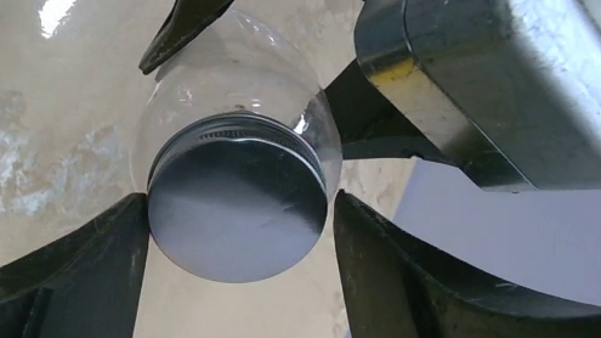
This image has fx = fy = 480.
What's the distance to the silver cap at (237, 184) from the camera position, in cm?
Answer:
13.6 cm
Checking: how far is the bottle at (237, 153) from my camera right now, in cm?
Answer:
13.1 cm
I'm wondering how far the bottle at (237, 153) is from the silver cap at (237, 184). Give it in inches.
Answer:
0.4 in
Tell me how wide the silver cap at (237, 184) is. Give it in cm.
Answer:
5.1 cm
